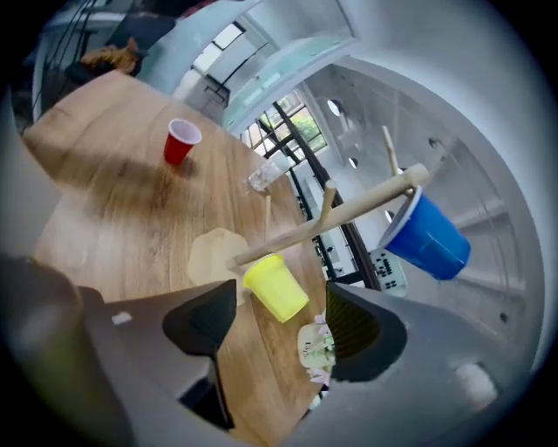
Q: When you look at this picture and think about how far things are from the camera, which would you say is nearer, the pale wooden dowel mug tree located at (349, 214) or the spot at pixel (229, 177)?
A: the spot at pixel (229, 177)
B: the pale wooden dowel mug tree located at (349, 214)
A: B
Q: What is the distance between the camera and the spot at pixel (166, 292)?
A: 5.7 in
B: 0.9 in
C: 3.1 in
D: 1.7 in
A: A
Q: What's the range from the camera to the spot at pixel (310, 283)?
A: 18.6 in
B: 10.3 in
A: A
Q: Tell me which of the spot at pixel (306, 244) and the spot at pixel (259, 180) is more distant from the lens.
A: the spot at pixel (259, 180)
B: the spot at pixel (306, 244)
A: B
